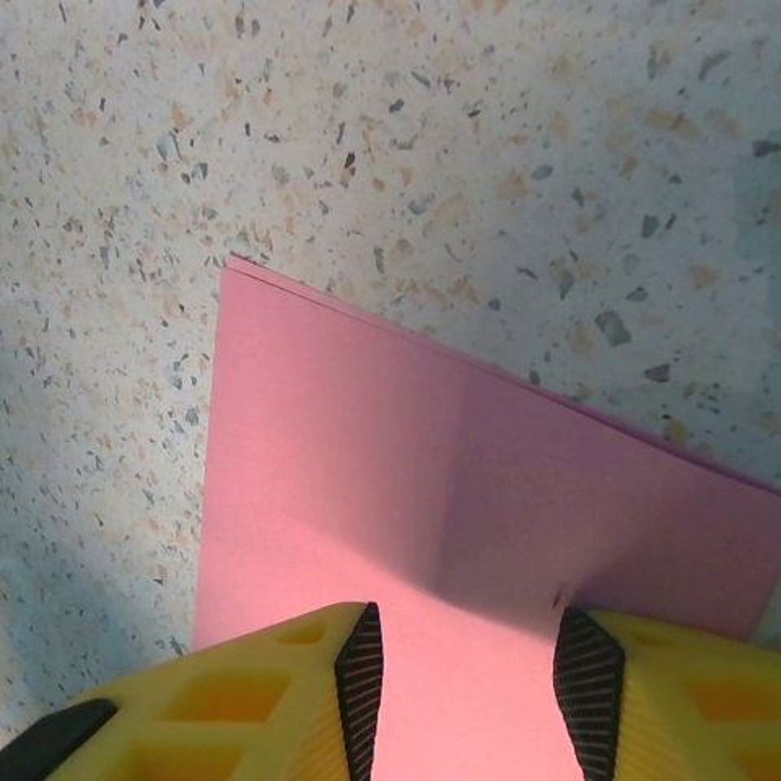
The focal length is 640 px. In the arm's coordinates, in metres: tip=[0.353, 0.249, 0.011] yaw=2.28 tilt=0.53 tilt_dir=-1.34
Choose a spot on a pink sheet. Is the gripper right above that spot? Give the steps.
Pink sheet: at (391, 471)
Spot straight below the gripper: (495, 616)
Gap right in the picture ≈ -0.018 m
Gap up in the picture ≈ 0.021 m
Picture right, in the arm's axes = (cos(yaw), sin(yaw)) = (cos(2.28), sin(2.28)) = (-0.651, 0.759)
Picture up, in the arm's axes = (-sin(yaw), cos(yaw)) = (-0.759, -0.651)
Move = gap right * picture right + gap up * picture up = -0.018 * (-0.651, 0.759) + 0.021 * (-0.759, -0.651) = (-0.004, -0.027) m
Goal = tip + move = (0.353, 0.249) + (-0.004, -0.027) = (0.349, 0.222) m
Length of the move = sqrt((-0.004)^2 + (-0.027)^2) = 0.027 m
Lined up (within 0.02 m)? 0.027 >= 0.02, so no
